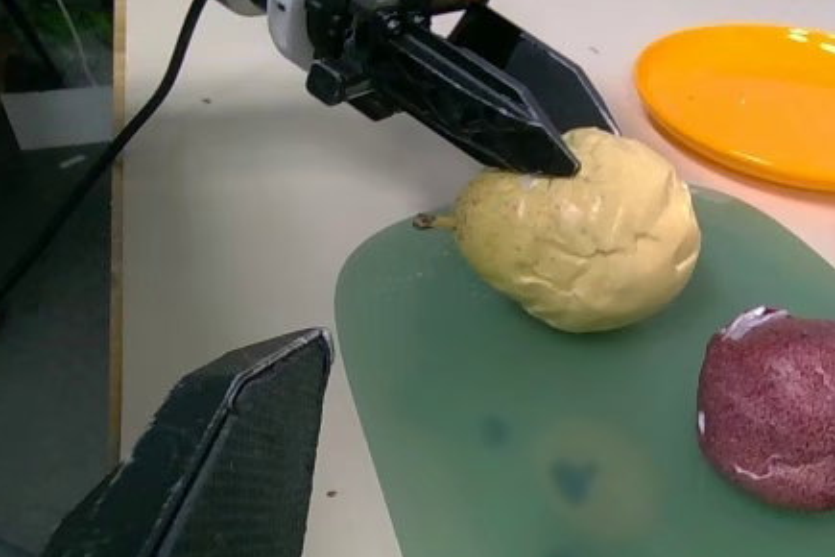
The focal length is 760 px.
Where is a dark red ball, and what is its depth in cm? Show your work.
Position in the image: (791, 427)
Opposite edges: (752, 312), (817, 509)
Size in pixels = sqrt((817 - 752)^2 + (509 - 312)^2) = 207 px
Real size: about 6.0 cm
Depth = focal length * real size / size in pixels = 760 * 6.0 / 207 = 22.0 cm
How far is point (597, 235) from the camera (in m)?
0.247
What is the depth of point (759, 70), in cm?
49.1
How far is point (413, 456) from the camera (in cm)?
24.3
